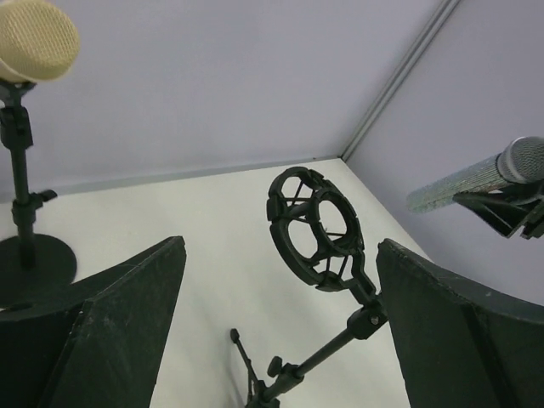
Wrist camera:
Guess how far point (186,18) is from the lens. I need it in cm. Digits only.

48.9

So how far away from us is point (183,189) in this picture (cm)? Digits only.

68.1

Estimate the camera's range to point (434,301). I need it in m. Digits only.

0.092

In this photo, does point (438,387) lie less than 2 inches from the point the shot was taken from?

nope

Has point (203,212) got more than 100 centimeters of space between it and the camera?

nope

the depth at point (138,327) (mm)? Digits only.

104

